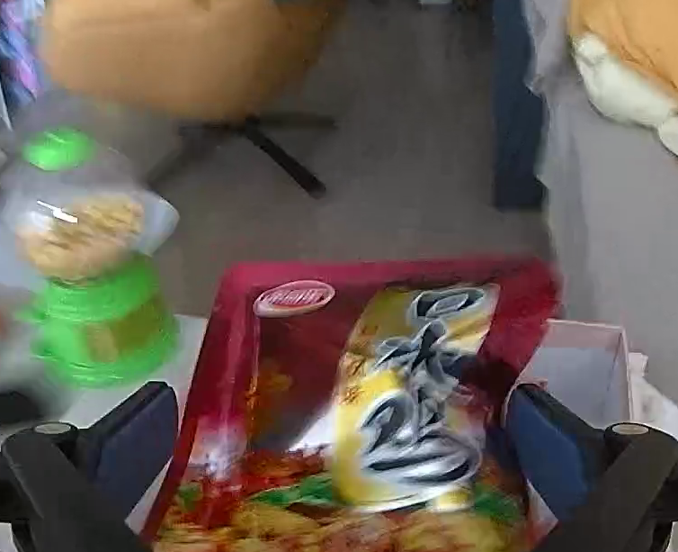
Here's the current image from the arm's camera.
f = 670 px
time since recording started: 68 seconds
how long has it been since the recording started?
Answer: it's been 68 seconds since the recording started.
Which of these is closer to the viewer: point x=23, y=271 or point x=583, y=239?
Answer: point x=23, y=271
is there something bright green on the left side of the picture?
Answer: yes, there's a bright green dispenser-like thing with a clear top on the left.
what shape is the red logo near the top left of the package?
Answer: an oval
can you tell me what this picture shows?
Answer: a gripper is around a dark red food package with a yellow label, with a green and clear dispenser, a pale box and an orange-tan chair nearby.
